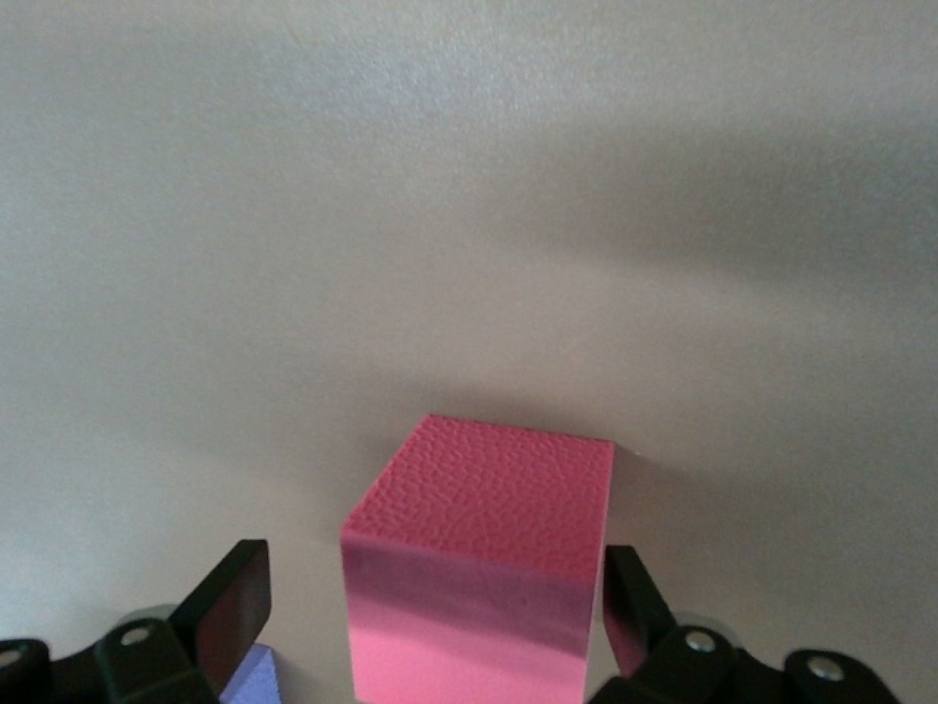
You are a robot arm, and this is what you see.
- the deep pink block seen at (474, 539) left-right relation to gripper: Right
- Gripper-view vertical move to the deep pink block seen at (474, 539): Up
